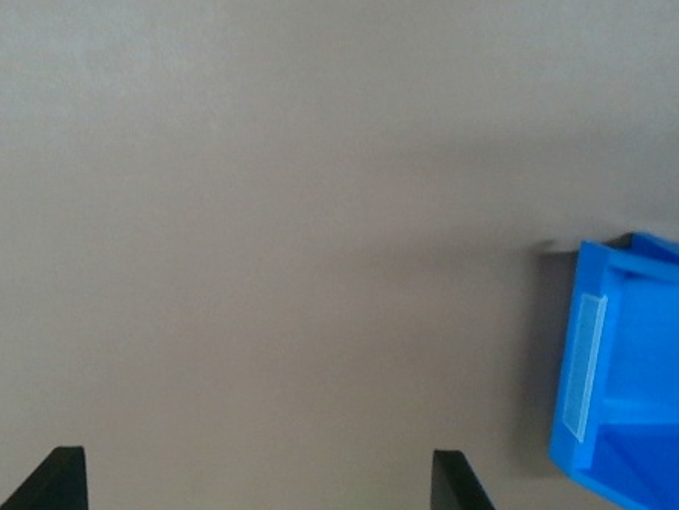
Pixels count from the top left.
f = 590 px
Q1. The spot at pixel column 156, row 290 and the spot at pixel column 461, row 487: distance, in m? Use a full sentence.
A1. The spot at pixel column 461, row 487 lies at a distance from the spot at pixel column 156, row 290 of about 0.524 m.

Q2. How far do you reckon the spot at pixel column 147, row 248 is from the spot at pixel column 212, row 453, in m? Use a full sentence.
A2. The distance separating the spot at pixel column 147, row 248 and the spot at pixel column 212, row 453 is roughly 0.248 m.

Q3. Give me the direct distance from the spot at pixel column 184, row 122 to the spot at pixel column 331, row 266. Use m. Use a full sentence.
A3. As the crow flies, the spot at pixel column 184, row 122 to the spot at pixel column 331, row 266 is 0.206 m.

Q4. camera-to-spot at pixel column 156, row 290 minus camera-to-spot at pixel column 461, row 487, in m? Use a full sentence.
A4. From the camera, the spot at pixel column 156, row 290 is more distant than the spot at pixel column 461, row 487 by 0.475 m.

